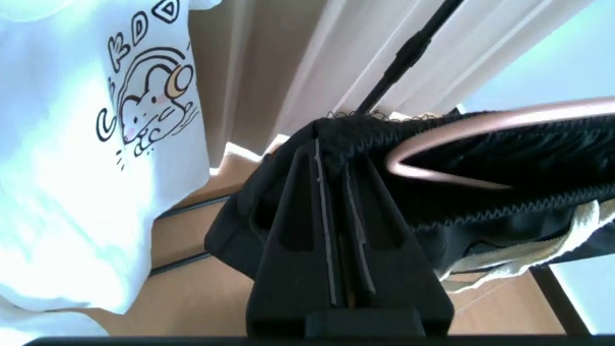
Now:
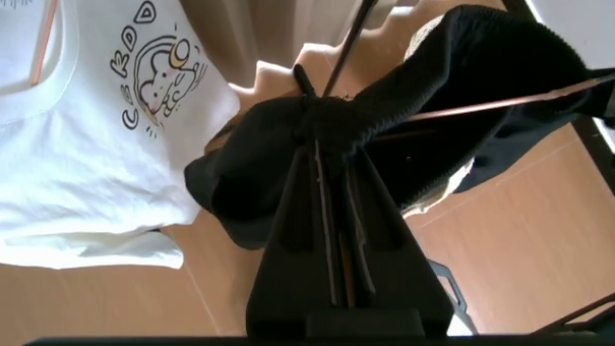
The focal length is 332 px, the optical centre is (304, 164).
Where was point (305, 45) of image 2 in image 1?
[278, 136]
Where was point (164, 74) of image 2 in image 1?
[153, 99]
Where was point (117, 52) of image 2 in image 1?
[120, 34]
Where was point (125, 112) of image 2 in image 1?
[103, 111]
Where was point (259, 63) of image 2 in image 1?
[228, 145]
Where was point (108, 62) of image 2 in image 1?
[107, 37]
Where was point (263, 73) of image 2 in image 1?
[230, 157]
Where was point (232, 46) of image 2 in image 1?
[216, 111]
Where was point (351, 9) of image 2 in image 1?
[333, 108]
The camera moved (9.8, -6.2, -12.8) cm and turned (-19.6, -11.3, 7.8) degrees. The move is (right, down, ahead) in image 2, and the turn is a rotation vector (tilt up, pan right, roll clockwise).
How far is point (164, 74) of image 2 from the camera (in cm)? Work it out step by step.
Match in image 1: (153, 99)
Lens distortion: small
With the camera's turn undone = (153, 99) rotated by (19.6, 11.3, -7.8) degrees = (198, -3)
Disparity in y = -3 - 74 = -77 px
Pixels from centre = -3 - 164 = -167 px
Depth = (focal length * move down - pixels from centre * move ahead) / disparity = (332 * (-6.2) - (-167) * (-12.8)) / (-77) = (-2058.4 - 2137.6) / (-77) = -4196 / (-77) = 54.5 cm
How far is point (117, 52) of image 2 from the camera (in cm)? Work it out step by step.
Match in image 1: (120, 34)
Lens distortion: small
With the camera's turn undone = (120, 34) rotated by (19.6, 11.3, -7.8) degrees = (147, -73)
Disparity in y = -73 - 52 = -125 px
Pixels from centre = -73 - 164 = -237 px
Depth = (focal length * move down - pixels from centre * move ahead) / disparity = (332 * (-6.2) - (-237) * (-12.8)) / (-125) = (-2058.4 - 3033.6) / (-125) = -5092 / (-125) = 40.7 cm
